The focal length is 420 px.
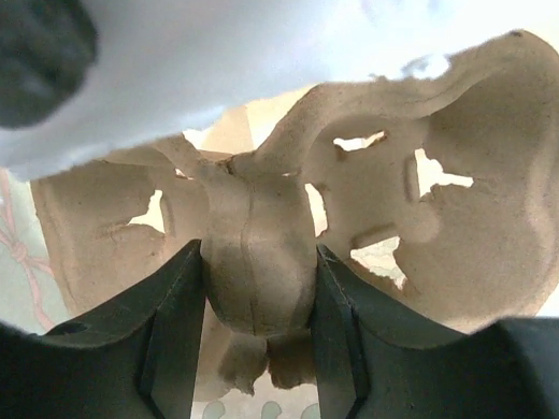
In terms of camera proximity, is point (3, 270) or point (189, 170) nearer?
point (189, 170)

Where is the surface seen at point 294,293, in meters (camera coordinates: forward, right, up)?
(0.126, 0.004, -0.025)

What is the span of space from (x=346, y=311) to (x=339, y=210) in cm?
7.5

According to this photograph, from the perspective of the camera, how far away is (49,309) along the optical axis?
1.017ft

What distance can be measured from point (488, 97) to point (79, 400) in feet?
0.446

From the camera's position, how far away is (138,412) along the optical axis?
0.068 meters

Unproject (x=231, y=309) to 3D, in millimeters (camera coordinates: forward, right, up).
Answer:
(129, -15, -30)

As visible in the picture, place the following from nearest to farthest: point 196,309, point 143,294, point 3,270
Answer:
point 143,294 < point 196,309 < point 3,270

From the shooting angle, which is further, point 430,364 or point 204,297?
point 204,297

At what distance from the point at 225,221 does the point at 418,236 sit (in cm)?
7.8

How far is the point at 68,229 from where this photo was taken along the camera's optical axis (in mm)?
156

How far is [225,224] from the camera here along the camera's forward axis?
0.123 meters

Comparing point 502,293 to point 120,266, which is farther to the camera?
point 120,266

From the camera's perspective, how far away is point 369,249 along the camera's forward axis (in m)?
0.167

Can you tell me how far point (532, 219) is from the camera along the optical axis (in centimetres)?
14.0

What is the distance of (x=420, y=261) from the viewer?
16.2 centimetres

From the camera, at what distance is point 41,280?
30.9 cm

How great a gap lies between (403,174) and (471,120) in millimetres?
28

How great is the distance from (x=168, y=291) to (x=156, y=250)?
84 millimetres

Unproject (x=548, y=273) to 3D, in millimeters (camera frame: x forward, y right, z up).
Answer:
(142, 89, -21)

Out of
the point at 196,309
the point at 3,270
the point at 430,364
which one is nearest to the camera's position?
the point at 430,364

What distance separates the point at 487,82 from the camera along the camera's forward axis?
0.427 ft

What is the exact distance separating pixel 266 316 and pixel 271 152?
0.049 meters
